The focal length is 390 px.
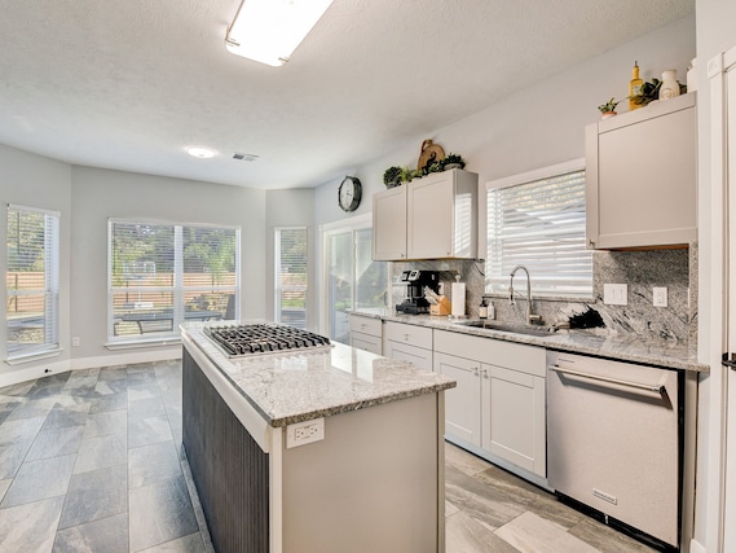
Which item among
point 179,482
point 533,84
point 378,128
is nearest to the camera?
point 179,482

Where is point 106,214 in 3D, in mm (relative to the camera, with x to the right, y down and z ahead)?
(-3602, -857, 5333)

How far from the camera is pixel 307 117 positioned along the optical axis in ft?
11.7

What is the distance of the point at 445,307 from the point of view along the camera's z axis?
3604 millimetres

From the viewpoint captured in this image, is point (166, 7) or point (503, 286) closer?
point (166, 7)

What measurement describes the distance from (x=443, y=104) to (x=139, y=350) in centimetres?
521

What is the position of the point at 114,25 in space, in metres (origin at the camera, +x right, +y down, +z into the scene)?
(-1.47, -1.45, 2.24)

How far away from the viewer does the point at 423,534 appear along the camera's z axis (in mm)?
1454

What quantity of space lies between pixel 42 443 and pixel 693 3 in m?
5.07

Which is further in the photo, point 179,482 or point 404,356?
point 404,356

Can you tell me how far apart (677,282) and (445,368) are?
151cm

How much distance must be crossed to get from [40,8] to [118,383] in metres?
3.80

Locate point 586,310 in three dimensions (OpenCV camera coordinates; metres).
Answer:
(1.46, 0.22, 2.61)

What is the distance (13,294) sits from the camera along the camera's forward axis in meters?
4.50

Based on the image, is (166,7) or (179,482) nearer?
(166,7)

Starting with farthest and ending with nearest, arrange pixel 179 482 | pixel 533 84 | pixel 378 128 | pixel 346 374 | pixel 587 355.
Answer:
1. pixel 378 128
2. pixel 533 84
3. pixel 179 482
4. pixel 587 355
5. pixel 346 374

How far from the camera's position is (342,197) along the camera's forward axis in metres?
5.45

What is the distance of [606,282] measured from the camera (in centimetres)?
250

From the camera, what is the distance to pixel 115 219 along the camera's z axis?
17.6ft

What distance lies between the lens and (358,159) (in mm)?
4862

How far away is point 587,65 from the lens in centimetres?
263

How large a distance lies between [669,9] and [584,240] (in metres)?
1.32

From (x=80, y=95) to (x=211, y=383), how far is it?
2.79 m
